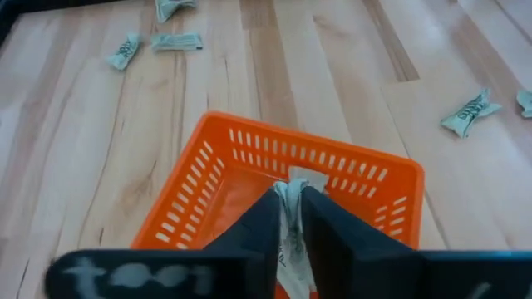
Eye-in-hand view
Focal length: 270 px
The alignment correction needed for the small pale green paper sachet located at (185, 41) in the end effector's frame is 10.7 centimetres to the left and 7.0 centimetres up.
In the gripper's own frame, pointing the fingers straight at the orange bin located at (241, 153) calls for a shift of 3.2 centimetres to the left and 2.1 centimetres down.
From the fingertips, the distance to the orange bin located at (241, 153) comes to 11.6 centimetres.
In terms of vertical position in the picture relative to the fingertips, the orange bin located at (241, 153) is further up.
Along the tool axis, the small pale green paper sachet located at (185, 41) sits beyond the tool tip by 24.2 centimetres.
